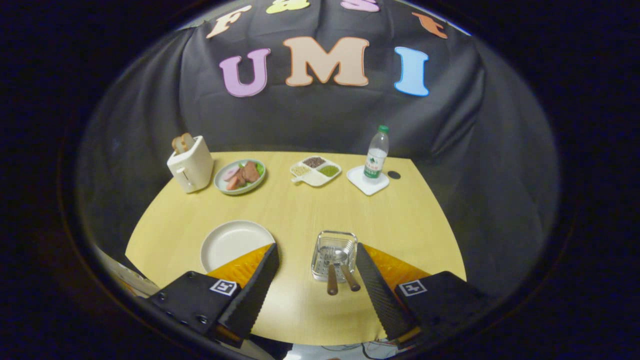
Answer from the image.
Q: Depth of the spot at pixel x=263, y=229 from the viewer? Reply in plain English.
A: Maybe 38.8 cm.
Q: Depth of the spot at pixel x=261, y=152 from the viewer? Reply in plain English.
A: Maybe 76.8 cm.
Q: Depth of the spot at pixel x=304, y=107 from the viewer? Reply in plain English.
A: Maybe 67.5 cm.
Q: Depth of the spot at pixel x=447, y=139 from the viewer? Reply in plain English.
A: Maybe 60.6 cm.
